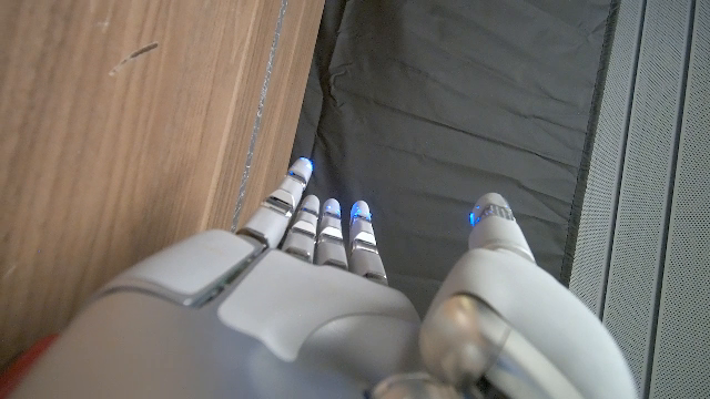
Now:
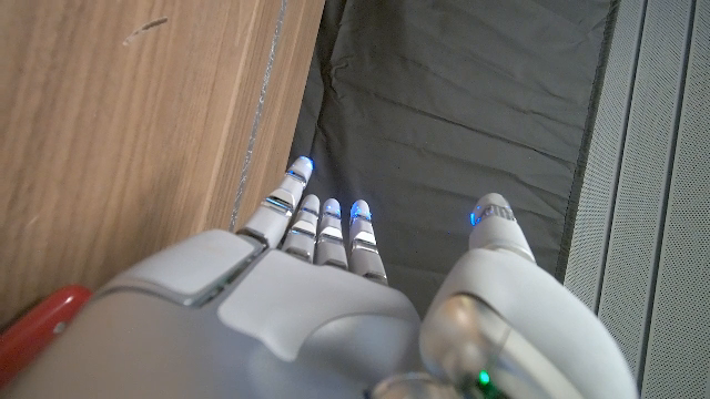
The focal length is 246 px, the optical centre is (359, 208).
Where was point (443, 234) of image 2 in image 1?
[445, 241]
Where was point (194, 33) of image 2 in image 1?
[187, 55]
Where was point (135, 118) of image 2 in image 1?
[125, 148]
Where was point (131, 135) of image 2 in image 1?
[120, 167]
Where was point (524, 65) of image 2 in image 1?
[524, 70]
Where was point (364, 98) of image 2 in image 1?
[363, 105]
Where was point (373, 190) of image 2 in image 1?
[372, 195]
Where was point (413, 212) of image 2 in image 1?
[414, 219]
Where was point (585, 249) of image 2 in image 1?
[588, 252]
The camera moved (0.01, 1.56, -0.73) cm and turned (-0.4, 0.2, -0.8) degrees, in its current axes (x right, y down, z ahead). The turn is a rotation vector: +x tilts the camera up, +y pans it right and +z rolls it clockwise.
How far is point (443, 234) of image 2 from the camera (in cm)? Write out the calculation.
Match in image 1: (445, 241)
Lens distortion: small
With the camera's turn undone = (445, 241) rotated by (0.4, -0.2, 0.8) degrees = (444, 240)
Parallax in y = 240 − 234 = 6 px, too small to triangulate
Depth by eye ≈ 65.9 cm
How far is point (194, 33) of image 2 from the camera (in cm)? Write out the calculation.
Match in image 1: (187, 55)
Lens distortion: small, but non-square pixels can throw off triangulation
Depth by eye ≈ 18.1 cm
